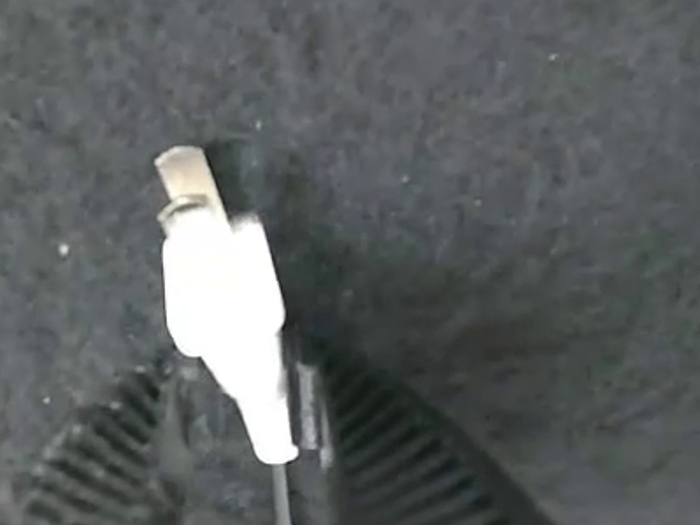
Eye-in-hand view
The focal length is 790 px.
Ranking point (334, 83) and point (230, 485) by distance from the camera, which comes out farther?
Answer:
point (230, 485)
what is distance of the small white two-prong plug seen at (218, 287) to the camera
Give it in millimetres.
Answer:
approx. 103 mm
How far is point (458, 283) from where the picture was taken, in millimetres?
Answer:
approx. 117 mm
